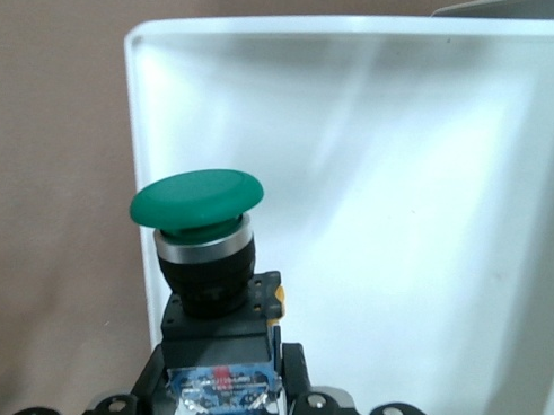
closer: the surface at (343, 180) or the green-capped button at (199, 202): green-capped button at (199, 202)
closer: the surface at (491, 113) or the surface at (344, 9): surface at (491, 113)
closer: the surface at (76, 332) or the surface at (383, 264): surface at (383, 264)
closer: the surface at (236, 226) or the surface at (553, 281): surface at (236, 226)
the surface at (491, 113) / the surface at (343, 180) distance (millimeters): 78
